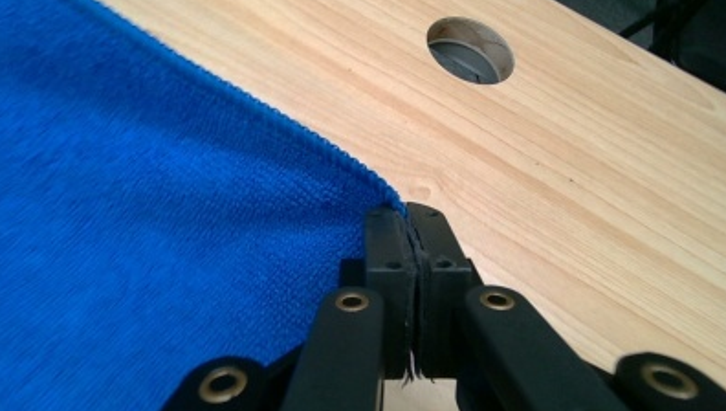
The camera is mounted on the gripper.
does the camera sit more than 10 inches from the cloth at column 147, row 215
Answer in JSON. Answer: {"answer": false}
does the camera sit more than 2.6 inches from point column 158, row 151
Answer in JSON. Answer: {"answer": true}
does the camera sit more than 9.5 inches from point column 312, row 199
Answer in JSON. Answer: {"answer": false}
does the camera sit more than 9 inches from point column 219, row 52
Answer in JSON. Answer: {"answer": false}
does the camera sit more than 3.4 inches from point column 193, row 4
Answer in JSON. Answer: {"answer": true}
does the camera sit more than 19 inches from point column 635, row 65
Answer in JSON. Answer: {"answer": false}
